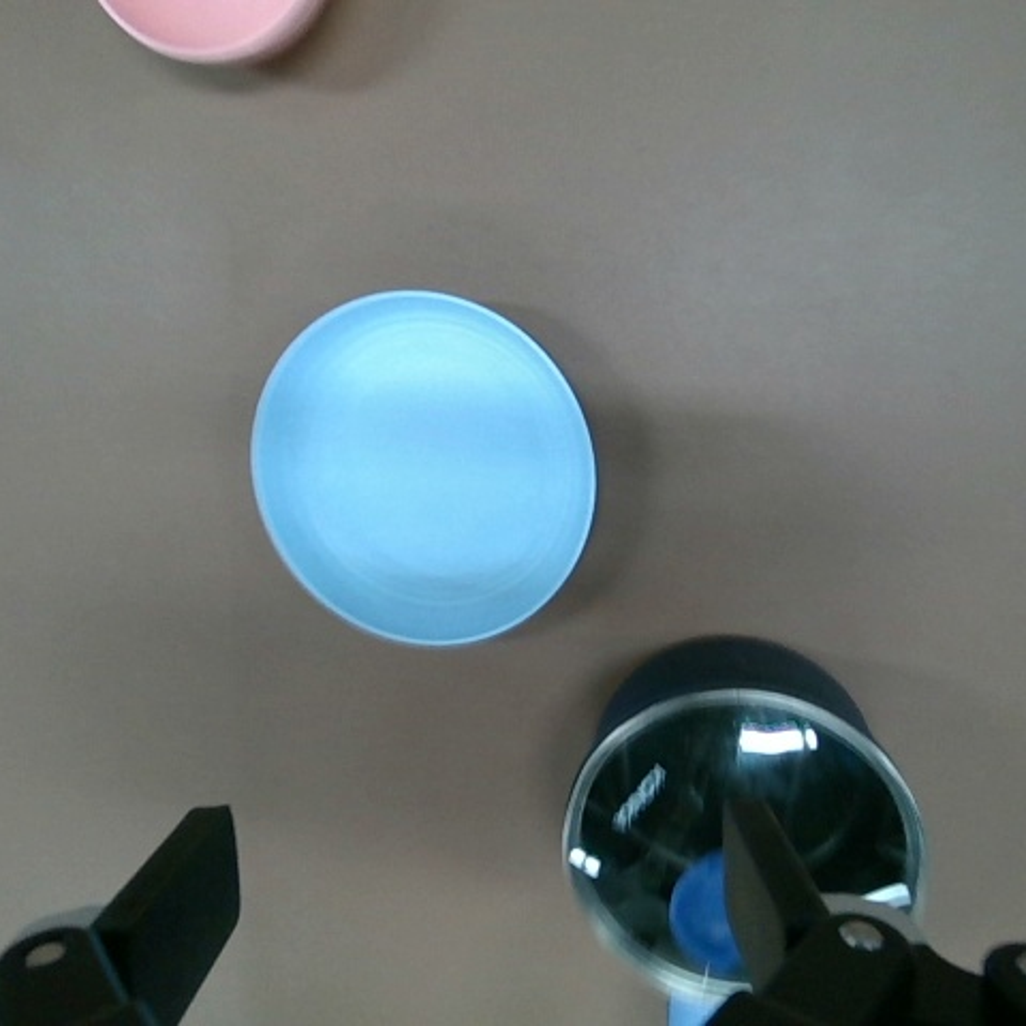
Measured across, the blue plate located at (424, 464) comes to 20 centimeters.
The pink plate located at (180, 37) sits 43 centimeters from the camera.
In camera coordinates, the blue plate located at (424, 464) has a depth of 48 centimeters.
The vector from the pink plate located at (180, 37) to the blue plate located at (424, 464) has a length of 26 centimeters.
